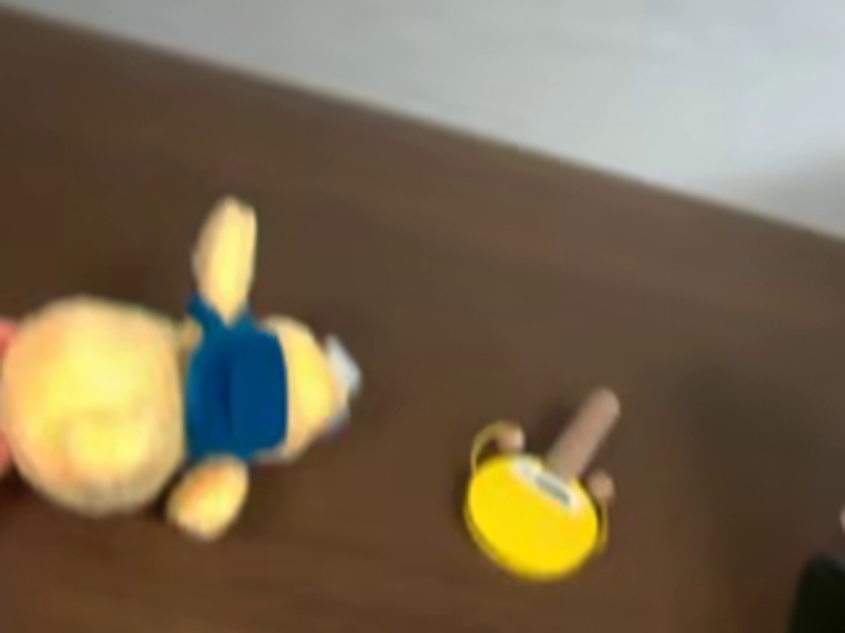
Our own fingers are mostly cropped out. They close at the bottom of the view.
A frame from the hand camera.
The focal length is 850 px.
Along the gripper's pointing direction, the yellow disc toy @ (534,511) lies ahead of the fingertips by 18.1 cm.
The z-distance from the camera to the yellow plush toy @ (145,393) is 25.9 cm.
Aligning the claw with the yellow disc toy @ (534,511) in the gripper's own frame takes 5.2 cm to the right and 13.8 cm down.
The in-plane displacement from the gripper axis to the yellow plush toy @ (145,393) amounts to 7.6 cm to the left and 6.7 cm down.
